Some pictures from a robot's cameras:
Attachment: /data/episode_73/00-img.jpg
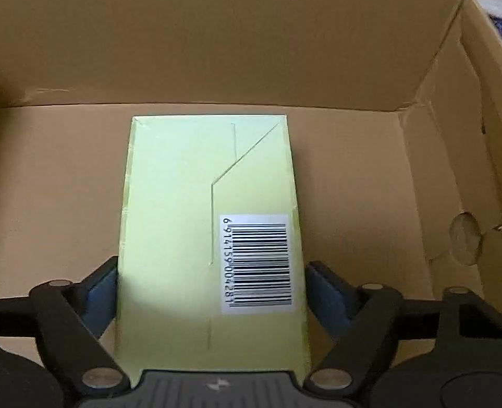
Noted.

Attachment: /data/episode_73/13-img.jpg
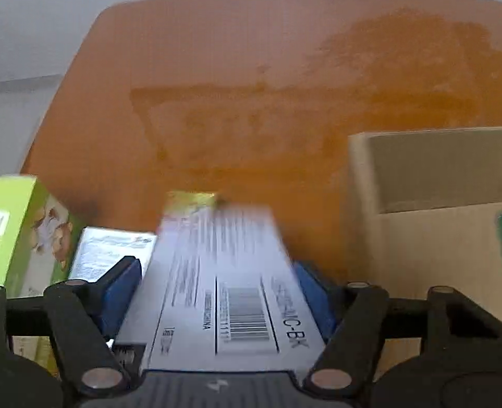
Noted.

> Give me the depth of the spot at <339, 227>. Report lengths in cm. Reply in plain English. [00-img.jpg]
It's 20.4 cm away.
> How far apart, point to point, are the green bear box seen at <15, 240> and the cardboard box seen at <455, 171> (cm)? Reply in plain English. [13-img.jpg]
Best guess: 28.5 cm.
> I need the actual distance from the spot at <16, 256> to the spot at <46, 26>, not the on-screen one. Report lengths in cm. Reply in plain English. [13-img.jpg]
130.7 cm or so.
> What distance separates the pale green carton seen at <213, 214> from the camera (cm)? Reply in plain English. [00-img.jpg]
It's 14.0 cm away.
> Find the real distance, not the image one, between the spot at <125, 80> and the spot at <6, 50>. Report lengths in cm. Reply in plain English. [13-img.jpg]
Looks like 135.6 cm.
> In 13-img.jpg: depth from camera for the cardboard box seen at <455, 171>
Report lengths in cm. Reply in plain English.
It's roughly 22.8 cm from the lens.
